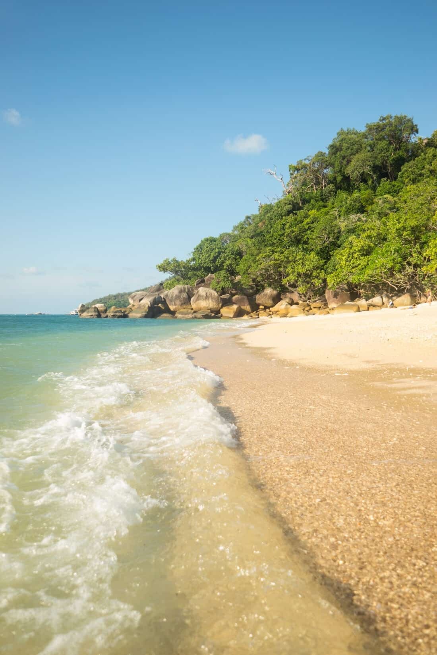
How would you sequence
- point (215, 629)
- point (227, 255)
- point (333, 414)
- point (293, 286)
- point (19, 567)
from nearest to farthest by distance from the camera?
point (215, 629) → point (19, 567) → point (333, 414) → point (293, 286) → point (227, 255)

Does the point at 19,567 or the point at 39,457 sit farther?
the point at 39,457

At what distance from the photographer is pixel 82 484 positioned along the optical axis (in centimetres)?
288

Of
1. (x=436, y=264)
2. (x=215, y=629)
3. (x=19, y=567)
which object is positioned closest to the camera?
(x=215, y=629)

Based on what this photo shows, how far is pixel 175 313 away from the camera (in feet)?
158

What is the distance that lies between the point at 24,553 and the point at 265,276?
4063 centimetres

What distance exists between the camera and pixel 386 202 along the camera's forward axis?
1344 inches

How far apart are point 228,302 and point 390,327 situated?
31.1m

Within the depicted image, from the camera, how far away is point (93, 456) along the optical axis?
11.1 ft

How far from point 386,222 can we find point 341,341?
23686 millimetres

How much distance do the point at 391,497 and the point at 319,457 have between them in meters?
0.78

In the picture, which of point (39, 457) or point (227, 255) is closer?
point (39, 457)

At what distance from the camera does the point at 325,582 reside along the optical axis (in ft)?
5.60

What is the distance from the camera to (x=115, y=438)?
3916 mm

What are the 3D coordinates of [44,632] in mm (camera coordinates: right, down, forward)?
(-826, 1450, 1545)

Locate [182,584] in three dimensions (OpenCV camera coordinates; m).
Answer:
(-0.19, 1.38, 1.75)

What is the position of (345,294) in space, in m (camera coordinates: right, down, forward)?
(12.85, -3.33, 33.03)

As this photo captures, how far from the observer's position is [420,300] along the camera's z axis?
1018 inches

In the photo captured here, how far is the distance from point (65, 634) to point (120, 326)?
32.5m

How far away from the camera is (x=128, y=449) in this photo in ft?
11.8

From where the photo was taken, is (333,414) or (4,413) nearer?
(333,414)

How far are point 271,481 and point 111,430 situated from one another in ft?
7.70

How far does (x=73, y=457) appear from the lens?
3.44 m
